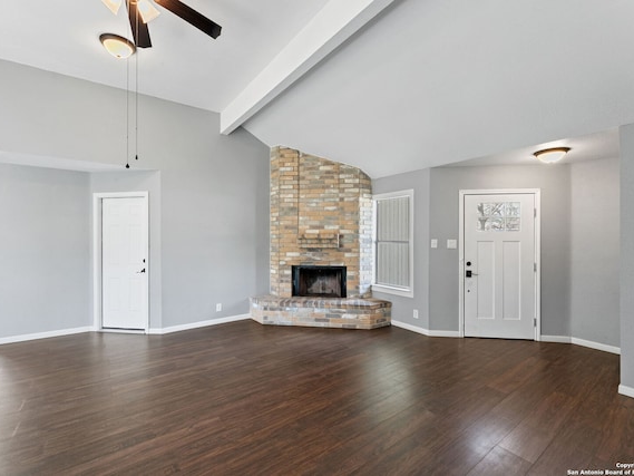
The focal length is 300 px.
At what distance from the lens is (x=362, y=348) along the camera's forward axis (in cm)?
384

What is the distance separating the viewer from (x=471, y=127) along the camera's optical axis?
11.1ft

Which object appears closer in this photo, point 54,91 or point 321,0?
point 321,0

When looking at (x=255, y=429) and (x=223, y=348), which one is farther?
(x=223, y=348)

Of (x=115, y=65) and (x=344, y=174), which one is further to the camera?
(x=344, y=174)

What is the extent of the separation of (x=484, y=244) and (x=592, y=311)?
145 cm

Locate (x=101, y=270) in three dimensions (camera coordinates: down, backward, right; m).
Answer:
(0.49, -4.49, -3.27)

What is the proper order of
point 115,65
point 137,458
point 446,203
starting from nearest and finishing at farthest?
1. point 137,458
2. point 115,65
3. point 446,203

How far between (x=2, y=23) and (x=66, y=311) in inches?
139

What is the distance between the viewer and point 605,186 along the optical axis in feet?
12.6

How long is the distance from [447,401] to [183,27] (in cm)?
413

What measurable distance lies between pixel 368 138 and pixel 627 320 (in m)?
3.27

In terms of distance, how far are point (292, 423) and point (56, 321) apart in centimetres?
408

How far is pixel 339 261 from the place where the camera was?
5.10 meters

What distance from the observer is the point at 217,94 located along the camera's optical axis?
4.23m

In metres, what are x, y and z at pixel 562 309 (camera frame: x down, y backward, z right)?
(0.94, -4.13, 3.24)

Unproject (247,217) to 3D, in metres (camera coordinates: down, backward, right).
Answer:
(-0.35, -5.19, -1.20)

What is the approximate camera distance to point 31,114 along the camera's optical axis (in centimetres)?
344

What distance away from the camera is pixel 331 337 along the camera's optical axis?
4.29 metres

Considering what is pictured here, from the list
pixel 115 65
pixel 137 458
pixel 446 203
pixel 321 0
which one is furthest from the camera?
pixel 446 203

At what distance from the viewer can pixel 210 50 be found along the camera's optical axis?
3194 mm

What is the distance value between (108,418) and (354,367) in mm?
2243

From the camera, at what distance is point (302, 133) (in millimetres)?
4636
